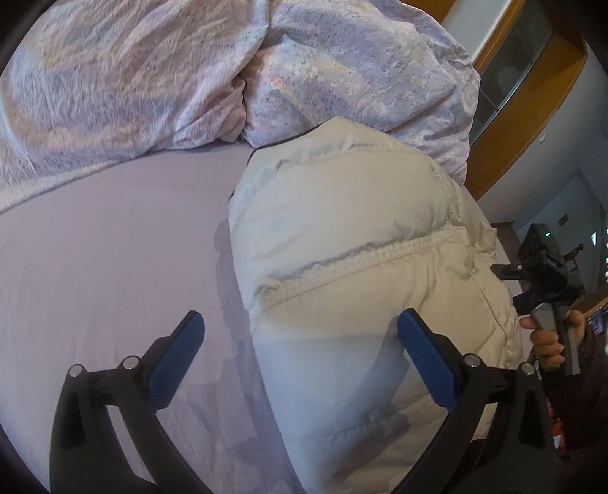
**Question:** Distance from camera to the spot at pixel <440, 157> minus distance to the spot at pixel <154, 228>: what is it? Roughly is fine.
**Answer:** 0.23 metres.

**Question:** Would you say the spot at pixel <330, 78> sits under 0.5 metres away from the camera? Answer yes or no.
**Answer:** Yes.

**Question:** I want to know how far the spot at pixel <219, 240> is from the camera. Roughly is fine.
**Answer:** 0.22 metres.

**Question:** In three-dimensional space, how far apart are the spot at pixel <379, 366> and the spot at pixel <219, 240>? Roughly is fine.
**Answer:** 0.18 metres.

